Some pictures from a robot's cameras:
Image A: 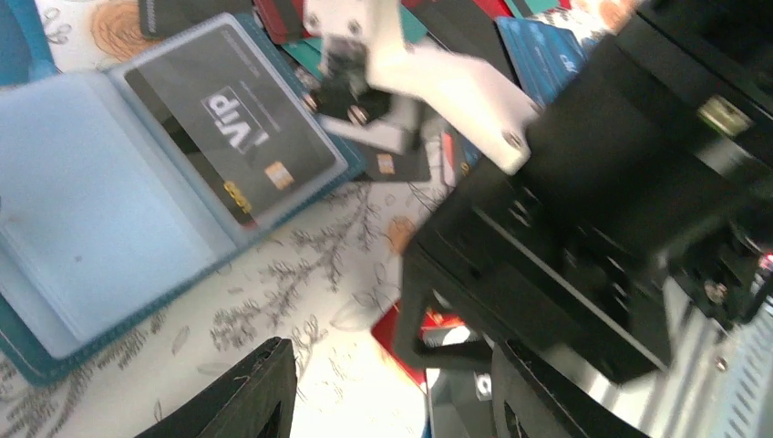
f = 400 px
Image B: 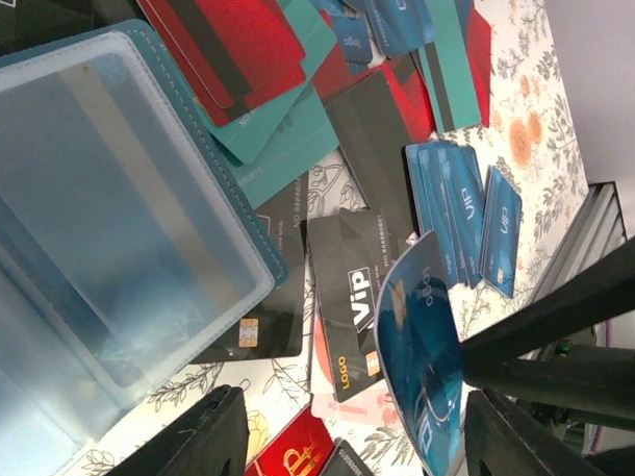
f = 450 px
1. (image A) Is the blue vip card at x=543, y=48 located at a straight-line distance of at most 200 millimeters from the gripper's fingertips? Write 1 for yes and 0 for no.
0
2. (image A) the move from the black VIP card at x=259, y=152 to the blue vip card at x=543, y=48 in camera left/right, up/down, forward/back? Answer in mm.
right 179 millimeters, then up 101 millimeters, then forward 123 millimeters
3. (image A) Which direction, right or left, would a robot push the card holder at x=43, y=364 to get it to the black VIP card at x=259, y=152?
right
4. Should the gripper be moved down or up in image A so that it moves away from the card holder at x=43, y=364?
up
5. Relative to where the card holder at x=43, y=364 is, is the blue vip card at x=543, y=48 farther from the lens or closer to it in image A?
farther
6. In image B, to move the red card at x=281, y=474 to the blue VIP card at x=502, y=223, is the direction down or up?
up
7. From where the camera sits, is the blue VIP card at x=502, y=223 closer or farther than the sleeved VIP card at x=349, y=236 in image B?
farther
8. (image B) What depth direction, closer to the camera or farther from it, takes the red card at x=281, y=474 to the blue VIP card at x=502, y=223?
farther
